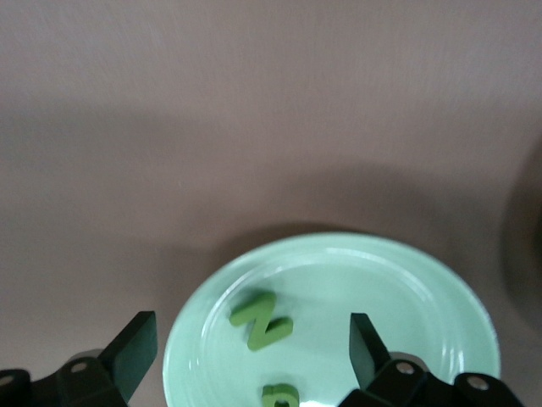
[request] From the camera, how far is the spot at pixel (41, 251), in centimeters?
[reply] 20.5 cm
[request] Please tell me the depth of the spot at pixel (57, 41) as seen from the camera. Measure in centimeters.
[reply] 17.1 cm
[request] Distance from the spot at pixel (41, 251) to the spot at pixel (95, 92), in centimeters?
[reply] 10.6 cm
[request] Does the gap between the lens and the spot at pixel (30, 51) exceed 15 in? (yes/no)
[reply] no
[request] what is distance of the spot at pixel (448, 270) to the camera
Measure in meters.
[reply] 0.170 m
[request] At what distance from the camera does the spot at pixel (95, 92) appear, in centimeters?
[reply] 17.8 cm
